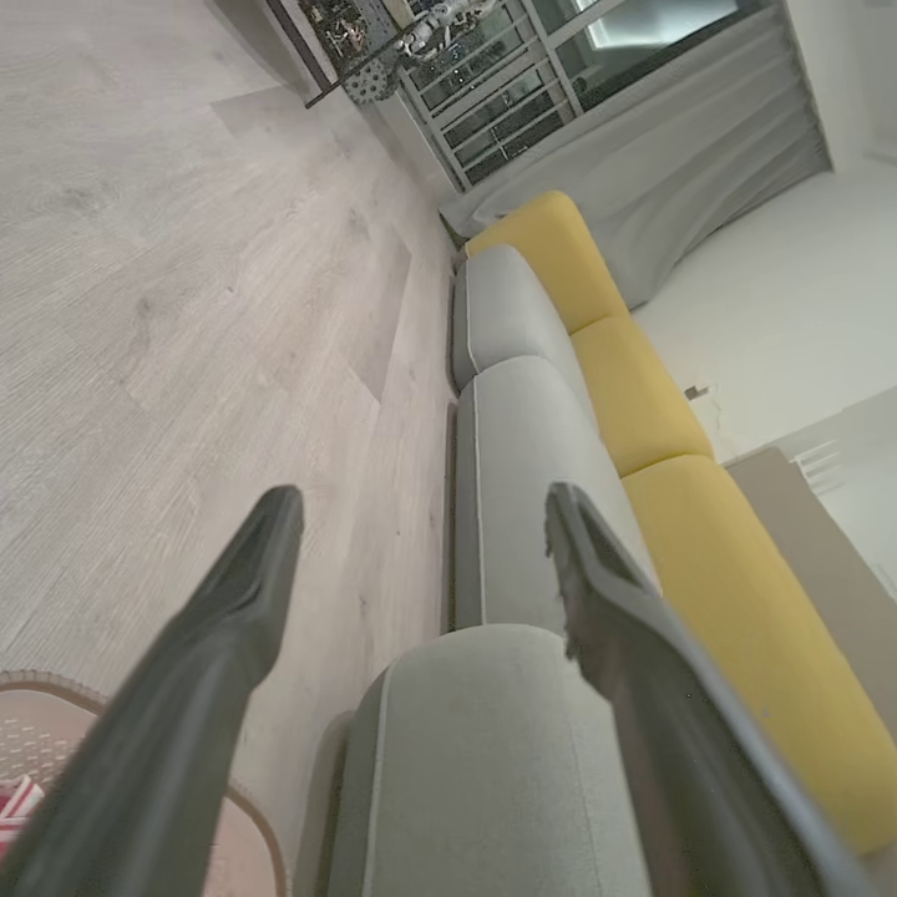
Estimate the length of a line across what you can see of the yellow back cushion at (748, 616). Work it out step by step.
True size ≈ 113.6 cm
Edges: (652, 465), (891, 840)
Size in the image = √((891 - 652)² + (840 - 465)²) = 445 px
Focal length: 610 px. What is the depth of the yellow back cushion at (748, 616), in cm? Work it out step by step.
Distance = focal length · true size / size in the image = 610 · 113.6 / 445 = 155.7 cm
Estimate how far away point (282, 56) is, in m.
2.094
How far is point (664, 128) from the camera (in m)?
3.282
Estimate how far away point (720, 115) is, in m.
3.276
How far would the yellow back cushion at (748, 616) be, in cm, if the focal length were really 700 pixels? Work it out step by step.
Distance = focal length · true size / size in the image = 700 · 113.6 / 445 = 178.7 cm
